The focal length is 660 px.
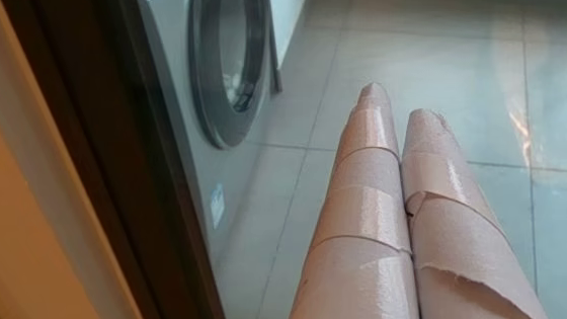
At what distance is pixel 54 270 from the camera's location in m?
0.83

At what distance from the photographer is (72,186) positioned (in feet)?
2.65

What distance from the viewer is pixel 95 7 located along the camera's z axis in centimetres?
62.7

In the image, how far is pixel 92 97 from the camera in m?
0.72

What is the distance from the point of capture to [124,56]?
676 millimetres

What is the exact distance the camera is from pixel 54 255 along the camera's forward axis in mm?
809

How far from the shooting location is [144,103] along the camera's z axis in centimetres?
72.3

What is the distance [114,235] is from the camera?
0.91 meters

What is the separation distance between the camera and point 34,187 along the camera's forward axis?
2.370 feet
